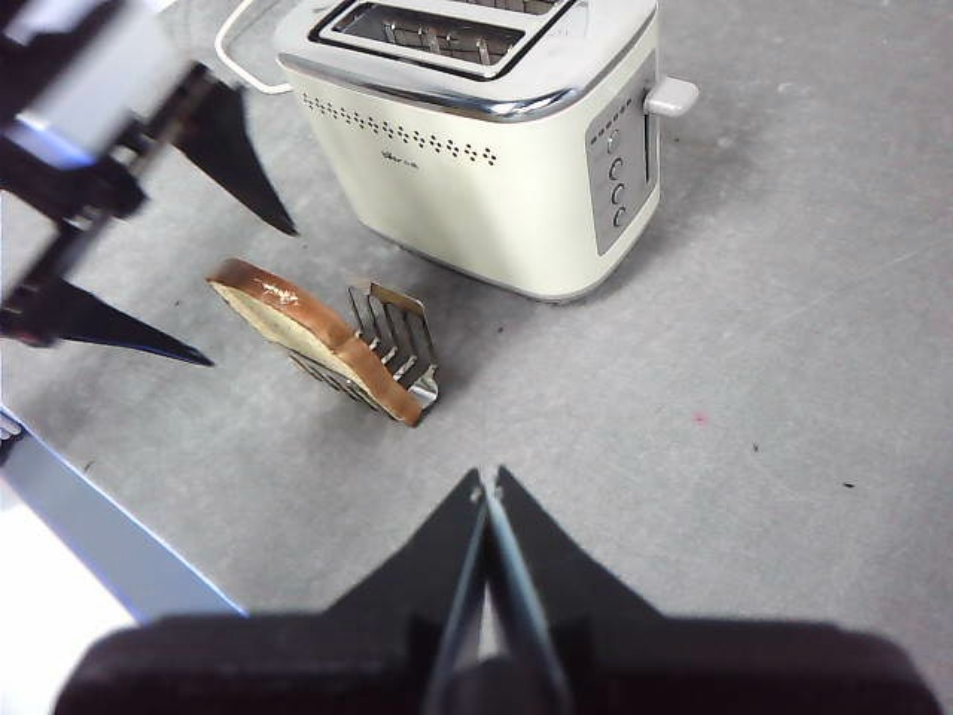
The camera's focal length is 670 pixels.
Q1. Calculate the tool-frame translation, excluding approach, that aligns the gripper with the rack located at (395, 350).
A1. left: 7.1 centimeters and down: 10.9 centimeters

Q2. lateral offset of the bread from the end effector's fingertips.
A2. left: 9.6 centimeters

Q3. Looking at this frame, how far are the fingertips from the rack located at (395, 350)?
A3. roughly 39.2 centimeters

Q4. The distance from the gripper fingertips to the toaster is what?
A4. roughly 30.2 centimeters

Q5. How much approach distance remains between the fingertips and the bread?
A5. roughly 22.7 centimeters

